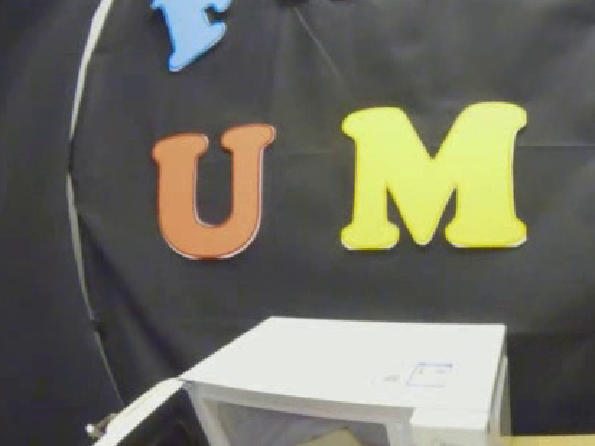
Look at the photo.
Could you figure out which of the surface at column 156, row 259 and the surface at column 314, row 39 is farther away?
The surface at column 156, row 259.

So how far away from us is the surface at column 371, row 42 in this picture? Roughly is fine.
About 88 cm.

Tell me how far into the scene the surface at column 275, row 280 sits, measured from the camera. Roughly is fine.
About 97 cm.

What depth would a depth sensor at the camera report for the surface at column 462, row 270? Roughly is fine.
About 80 cm.

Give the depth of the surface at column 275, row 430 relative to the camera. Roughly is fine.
About 67 cm.

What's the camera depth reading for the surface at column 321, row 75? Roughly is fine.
About 92 cm.

